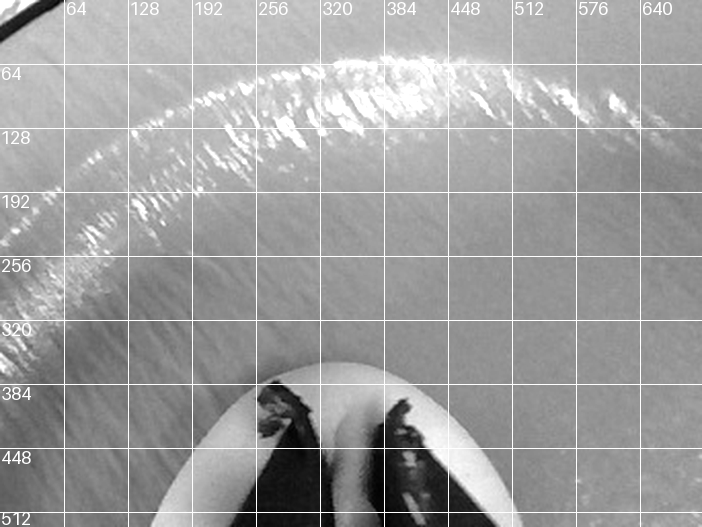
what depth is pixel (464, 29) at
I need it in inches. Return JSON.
{"answer_in": 5.5}
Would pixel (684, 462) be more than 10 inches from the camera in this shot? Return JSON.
{"answer": false}
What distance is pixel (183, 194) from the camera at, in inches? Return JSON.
{"answer_in": 5.9}
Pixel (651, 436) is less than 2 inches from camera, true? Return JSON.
{"answer": false}
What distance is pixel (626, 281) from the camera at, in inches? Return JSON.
{"answer_in": 5.2}
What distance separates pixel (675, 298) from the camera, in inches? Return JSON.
{"answer_in": 5.1}
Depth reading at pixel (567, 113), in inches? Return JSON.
{"answer_in": 5.4}
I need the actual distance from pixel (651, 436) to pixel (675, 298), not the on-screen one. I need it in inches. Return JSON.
{"answer_in": 0.9}
